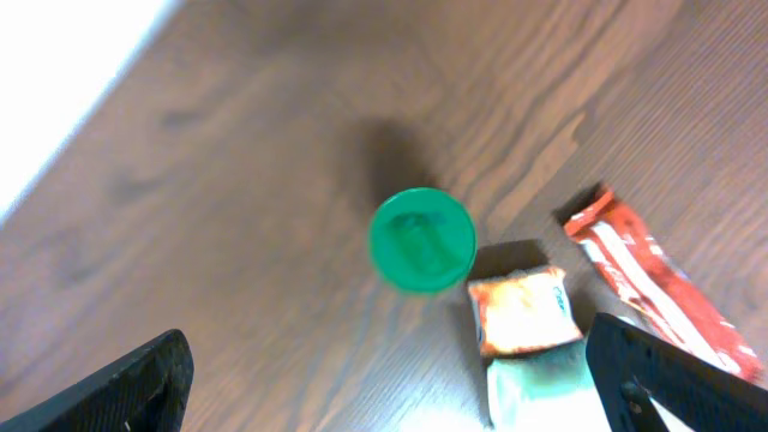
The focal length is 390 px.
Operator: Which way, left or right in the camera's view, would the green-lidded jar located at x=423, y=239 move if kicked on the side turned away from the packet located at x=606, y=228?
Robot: right
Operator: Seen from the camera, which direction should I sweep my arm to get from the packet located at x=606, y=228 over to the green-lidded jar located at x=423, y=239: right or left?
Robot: left
